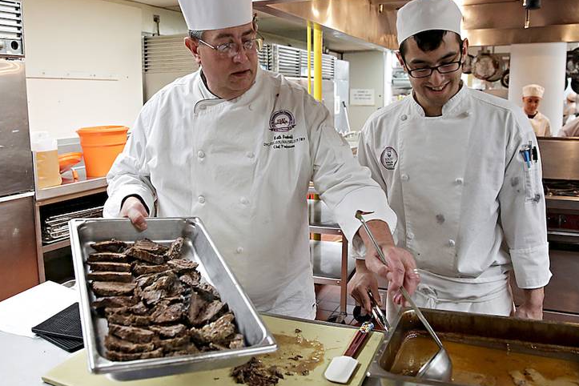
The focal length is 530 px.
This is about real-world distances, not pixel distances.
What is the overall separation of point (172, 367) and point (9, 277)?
3171 millimetres

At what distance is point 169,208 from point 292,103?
0.61 meters

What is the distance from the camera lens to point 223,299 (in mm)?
1343

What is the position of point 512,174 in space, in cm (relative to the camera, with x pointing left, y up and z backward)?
(-84, 7, -198)

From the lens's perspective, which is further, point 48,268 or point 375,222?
point 48,268

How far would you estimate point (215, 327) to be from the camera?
1.16 m

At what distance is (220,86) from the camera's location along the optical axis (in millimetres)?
1874

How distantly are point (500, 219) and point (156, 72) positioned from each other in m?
4.92

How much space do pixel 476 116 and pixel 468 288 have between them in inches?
26.2

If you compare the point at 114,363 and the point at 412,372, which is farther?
the point at 412,372

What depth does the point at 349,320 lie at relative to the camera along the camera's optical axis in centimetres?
417

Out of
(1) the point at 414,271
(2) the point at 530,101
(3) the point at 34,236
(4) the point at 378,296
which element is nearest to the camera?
(1) the point at 414,271

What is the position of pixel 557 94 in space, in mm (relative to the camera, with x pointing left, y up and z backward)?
(-3068, 1122, -6002)

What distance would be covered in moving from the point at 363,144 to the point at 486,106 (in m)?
0.53

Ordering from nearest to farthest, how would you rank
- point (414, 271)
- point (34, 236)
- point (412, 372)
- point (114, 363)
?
point (114, 363), point (412, 372), point (414, 271), point (34, 236)

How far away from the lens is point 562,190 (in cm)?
340

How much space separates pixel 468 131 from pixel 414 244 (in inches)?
19.8

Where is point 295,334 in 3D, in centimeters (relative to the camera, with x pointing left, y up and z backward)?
(-2, -40, -149)

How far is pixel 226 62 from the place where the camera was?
1.76m

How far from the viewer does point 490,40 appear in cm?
400

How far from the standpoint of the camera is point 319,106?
1980mm

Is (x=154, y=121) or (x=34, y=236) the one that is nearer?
(x=154, y=121)

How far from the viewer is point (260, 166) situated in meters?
1.88
